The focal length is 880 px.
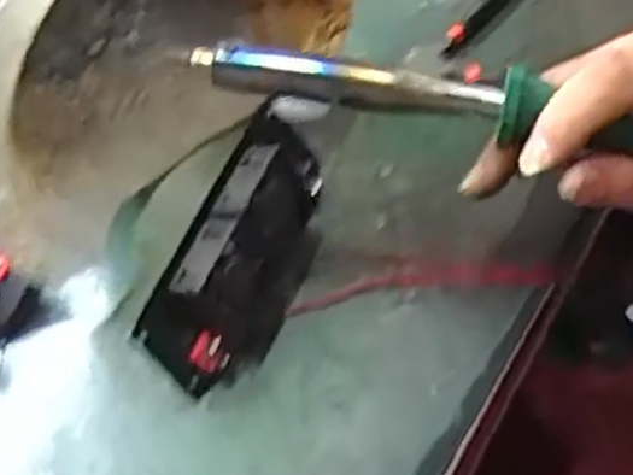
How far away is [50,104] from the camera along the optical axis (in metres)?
0.466

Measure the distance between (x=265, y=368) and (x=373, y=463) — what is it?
6.7 cm

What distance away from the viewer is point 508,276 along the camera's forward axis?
429 millimetres

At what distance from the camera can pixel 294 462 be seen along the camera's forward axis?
386mm

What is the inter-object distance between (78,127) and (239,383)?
16.9 centimetres

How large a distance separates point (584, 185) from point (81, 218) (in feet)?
0.770

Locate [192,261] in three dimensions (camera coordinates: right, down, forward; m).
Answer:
(-0.055, 0.010, 0.391)

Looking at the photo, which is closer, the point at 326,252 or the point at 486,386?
the point at 486,386

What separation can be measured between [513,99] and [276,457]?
18.3cm

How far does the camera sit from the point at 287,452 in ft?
1.273

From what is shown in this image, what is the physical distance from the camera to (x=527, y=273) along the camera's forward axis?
0.428m

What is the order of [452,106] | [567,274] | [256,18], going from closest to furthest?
[452,106], [567,274], [256,18]

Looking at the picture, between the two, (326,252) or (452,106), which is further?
(326,252)

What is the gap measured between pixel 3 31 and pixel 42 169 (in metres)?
0.116

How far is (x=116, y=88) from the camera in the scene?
0.490 meters

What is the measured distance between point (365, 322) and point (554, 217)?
4.19 inches

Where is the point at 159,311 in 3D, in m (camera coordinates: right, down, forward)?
(-0.067, 0.032, 0.379)

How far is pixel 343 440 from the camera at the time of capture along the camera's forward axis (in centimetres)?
38.8

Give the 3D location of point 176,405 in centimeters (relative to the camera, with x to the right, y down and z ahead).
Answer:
(-6.3, 7.6, 40.2)

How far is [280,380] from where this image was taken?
406mm

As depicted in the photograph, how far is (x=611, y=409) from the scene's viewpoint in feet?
1.712

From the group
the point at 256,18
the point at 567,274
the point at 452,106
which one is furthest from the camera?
the point at 256,18
